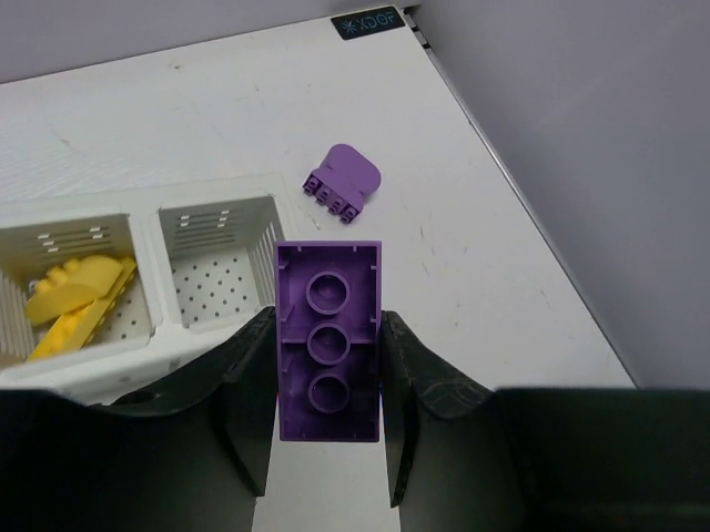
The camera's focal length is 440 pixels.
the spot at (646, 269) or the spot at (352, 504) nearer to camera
It's the spot at (352, 504).
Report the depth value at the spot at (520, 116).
I'd say 58 centimeters.
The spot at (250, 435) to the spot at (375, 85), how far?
About 51 centimeters.
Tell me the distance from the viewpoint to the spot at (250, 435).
Roughly 10 centimeters from the viewpoint.
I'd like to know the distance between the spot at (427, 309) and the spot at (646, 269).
Best guess: 30 centimeters.
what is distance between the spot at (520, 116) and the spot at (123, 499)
Roughly 63 centimeters in a straight line.
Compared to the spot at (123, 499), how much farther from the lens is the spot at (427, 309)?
42 centimeters.
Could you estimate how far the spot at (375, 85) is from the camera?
About 53 centimeters from the camera.
